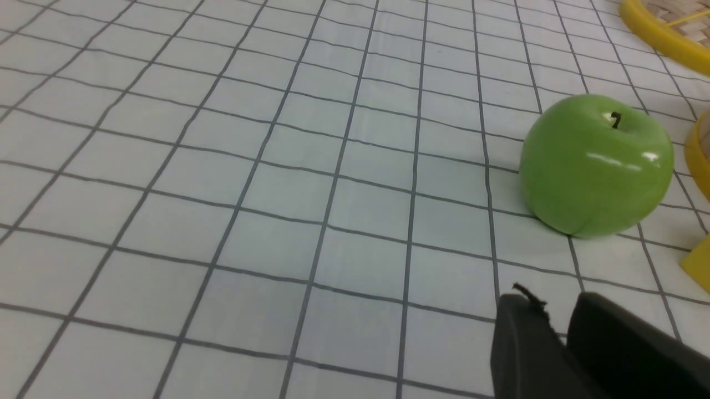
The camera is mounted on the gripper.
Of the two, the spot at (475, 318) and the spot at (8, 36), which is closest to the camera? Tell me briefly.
the spot at (475, 318)

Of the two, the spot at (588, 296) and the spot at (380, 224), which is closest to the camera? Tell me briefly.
the spot at (588, 296)

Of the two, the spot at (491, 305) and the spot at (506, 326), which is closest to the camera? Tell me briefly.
the spot at (506, 326)

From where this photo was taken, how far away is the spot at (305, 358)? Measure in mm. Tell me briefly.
Somewhere near 214 mm.

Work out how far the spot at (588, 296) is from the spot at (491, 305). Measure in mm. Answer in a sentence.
My estimate is 145 mm.

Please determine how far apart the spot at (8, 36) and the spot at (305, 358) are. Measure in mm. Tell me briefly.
roughly 304 mm

